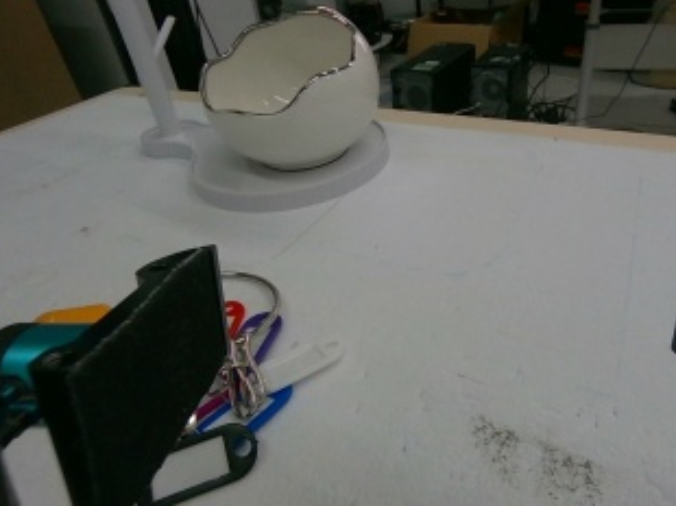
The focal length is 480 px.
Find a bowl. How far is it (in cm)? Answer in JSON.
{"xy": [304, 103], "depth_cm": 31.4}
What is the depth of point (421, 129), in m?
0.447
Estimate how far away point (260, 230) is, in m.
0.331
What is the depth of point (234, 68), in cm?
38.5
